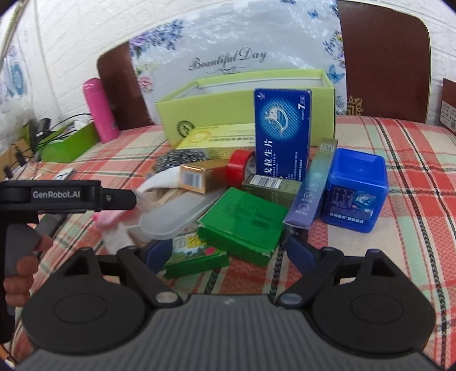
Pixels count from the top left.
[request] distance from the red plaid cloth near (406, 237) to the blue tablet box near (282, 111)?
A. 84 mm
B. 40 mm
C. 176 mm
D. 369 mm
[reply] C
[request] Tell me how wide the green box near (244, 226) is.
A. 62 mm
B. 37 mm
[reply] A
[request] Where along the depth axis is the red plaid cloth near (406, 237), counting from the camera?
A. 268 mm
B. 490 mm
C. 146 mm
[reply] C
